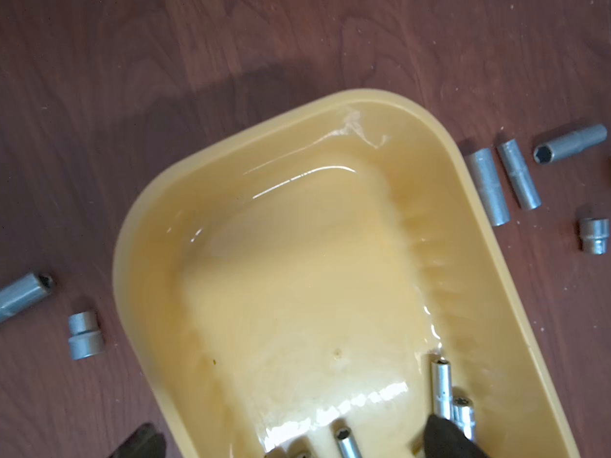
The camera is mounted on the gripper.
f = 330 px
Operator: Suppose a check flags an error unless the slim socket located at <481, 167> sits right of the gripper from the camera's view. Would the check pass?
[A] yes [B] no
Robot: A
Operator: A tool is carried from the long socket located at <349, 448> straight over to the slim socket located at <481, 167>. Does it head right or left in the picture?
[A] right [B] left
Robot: A
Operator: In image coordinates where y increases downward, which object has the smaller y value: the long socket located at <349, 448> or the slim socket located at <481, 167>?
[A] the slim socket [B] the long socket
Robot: A
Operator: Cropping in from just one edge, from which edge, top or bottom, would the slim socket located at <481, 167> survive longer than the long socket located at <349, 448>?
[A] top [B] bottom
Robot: B
